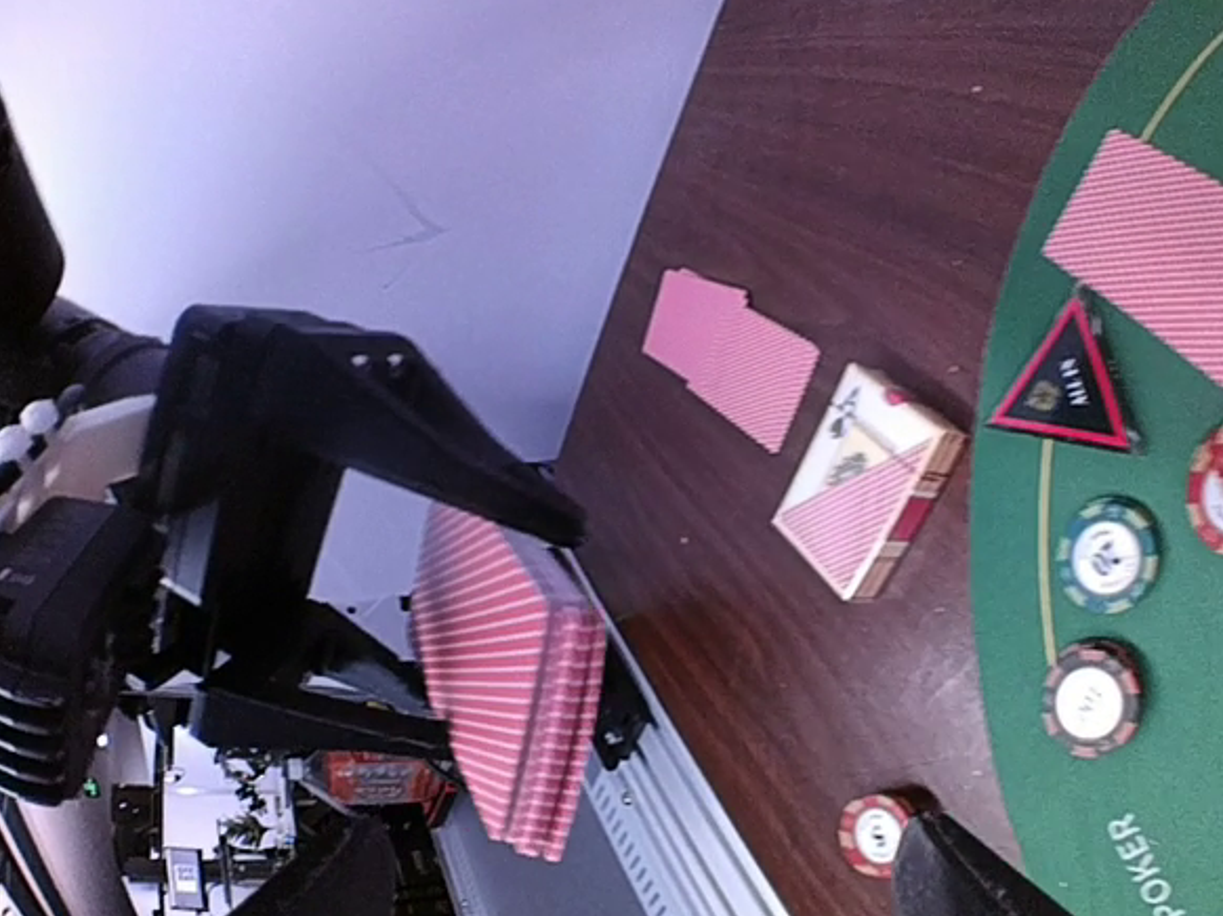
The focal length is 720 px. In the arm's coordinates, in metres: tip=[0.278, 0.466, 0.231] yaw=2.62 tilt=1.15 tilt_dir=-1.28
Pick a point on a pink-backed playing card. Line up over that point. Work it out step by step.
Pink-backed playing card: pixel (1194, 259)
Where the gripper would land: (1153, 712)
Gap right in the image ~ 0.050 m
Gap up in the image ~ 0.153 m
Image right, in the arm's axes = (cos(yaw), sin(yaw)) = (cos(2.62), sin(2.62)) = (-0.867, 0.498)
Image up, in the arm's axes = (-sin(yaw), cos(yaw)) = (-0.498, -0.867)
Move = gap right * image right + gap up * image up = 0.050 * (-0.867, 0.498) + 0.153 * (-0.498, -0.867) = (-0.120, -0.108) m
Goal = tip + move = (0.278, 0.466) + (-0.120, -0.108) = (0.158, 0.358) m
Length of the move = sqrt((-0.120)**2 + (-0.108)**2) = 0.161 m
Already lined up (within 0.02 m)? 0.161 >= 0.02, so no
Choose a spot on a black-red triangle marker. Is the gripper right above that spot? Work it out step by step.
Black-red triangle marker: pixel (1064, 398)
Where the gripper would land: (1153, 712)
Gap right in the image ~ -0.015 m
Gap up in the image ~ 0.118 m
Image right, in the arm's axes = (cos(yaw), sin(yaw)) = (cos(2.62), sin(2.62)) = (-0.867, 0.498)
Image up, in the arm's axes = (-sin(yaw), cos(yaw)) = (-0.498, -0.867)
Move = gap right * image right + gap up * image up = -0.015 * (-0.867, 0.498) + 0.118 * (-0.498, -0.867) = (-0.046, -0.110) m
Goal = tip + move = (0.278, 0.466) + (-0.046, -0.110) = (0.232, 0.356) m
Length of the move = sqrt((-0.046)**2 + (-0.110)**2) = 0.119 m
Lined up (within 0.02 m)? 0.119 >= 0.02, so no
